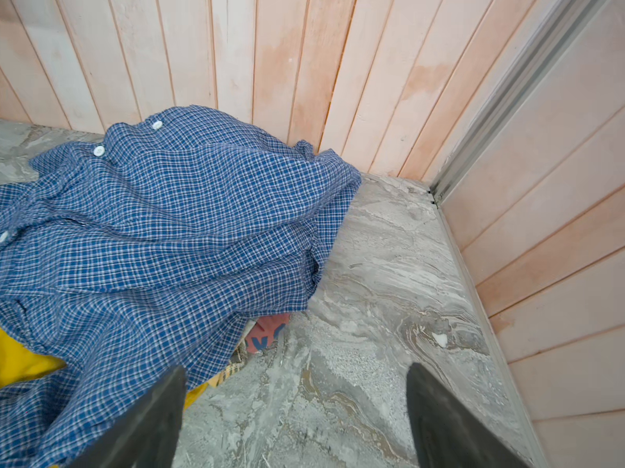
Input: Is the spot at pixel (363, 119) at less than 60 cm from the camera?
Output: yes
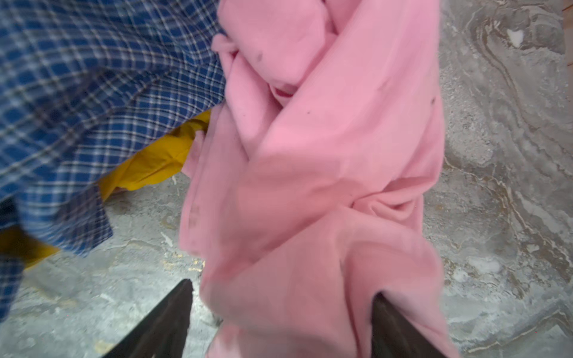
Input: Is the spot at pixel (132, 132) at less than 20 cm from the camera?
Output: yes
